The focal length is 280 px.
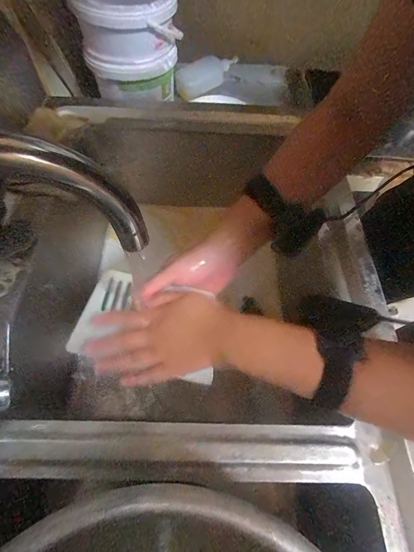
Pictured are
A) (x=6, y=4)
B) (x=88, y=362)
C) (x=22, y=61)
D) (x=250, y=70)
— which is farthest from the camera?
(x=250, y=70)

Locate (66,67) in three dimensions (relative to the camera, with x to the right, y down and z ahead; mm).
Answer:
(-337, -499, 676)

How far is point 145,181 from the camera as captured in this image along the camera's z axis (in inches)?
26.07

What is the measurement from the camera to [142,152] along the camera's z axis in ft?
1.98

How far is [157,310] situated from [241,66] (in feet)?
2.81

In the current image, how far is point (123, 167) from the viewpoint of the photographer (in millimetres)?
629

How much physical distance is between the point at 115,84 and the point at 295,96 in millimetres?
538

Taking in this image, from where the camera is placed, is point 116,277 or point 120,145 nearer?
point 116,277

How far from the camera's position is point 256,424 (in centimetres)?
29.8

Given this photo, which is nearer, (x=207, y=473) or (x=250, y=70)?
(x=207, y=473)

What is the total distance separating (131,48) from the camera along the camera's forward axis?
55.7 cm

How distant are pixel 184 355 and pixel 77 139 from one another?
0.48 m

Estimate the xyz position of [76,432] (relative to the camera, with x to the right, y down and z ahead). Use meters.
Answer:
(-0.135, 0.161, 0.290)

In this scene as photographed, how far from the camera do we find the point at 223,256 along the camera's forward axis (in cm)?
34.2

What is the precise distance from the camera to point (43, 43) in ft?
1.94

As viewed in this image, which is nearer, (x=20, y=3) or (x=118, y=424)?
(x=118, y=424)

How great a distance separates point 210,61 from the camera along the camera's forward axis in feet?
2.70

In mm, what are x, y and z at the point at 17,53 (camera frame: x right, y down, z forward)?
(-382, -449, 569)

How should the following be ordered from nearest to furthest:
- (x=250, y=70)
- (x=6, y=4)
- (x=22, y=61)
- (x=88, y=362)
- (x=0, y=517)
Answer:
(x=0, y=517) → (x=88, y=362) → (x=6, y=4) → (x=22, y=61) → (x=250, y=70)

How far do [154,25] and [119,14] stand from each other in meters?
0.07

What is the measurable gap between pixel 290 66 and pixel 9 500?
1.11 m

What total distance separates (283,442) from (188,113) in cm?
57.0

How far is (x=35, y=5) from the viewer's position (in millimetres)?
519
